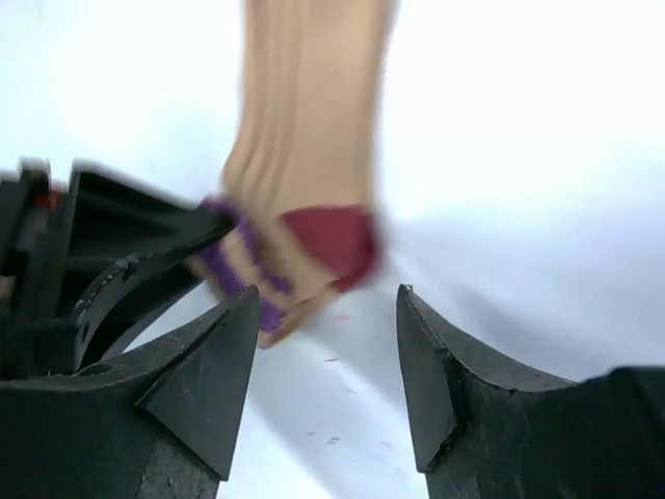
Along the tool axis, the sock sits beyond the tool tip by 0.09 m.
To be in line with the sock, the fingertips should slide 0.02 m left.
